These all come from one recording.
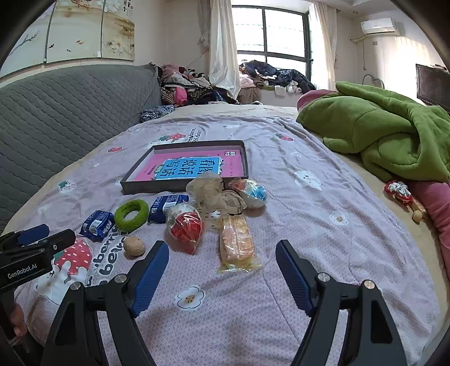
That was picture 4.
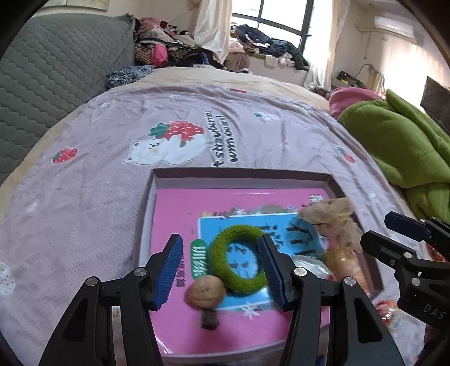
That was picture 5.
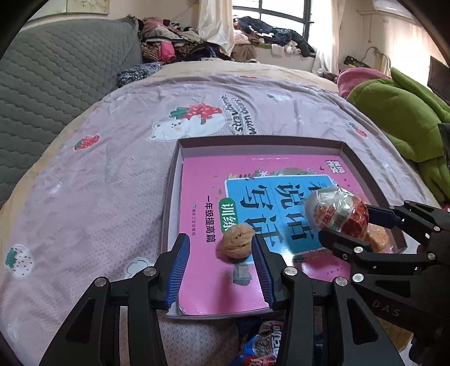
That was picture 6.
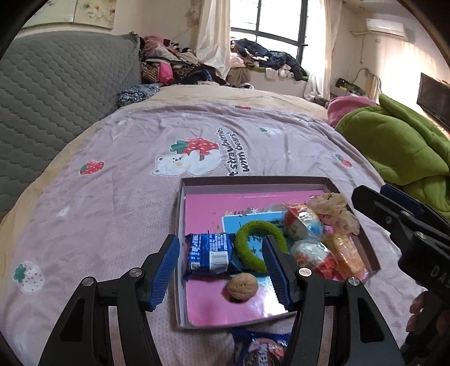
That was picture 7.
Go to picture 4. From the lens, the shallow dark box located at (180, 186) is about 14.2 in away.
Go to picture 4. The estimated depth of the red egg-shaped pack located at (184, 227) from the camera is 8.4 in.
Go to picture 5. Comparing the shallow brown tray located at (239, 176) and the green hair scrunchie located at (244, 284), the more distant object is the shallow brown tray.
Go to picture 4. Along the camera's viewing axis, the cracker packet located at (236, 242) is 8.5 in out.
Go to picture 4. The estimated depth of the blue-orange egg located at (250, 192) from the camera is 11.4 in.
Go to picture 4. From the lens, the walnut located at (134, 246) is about 8.2 in away.
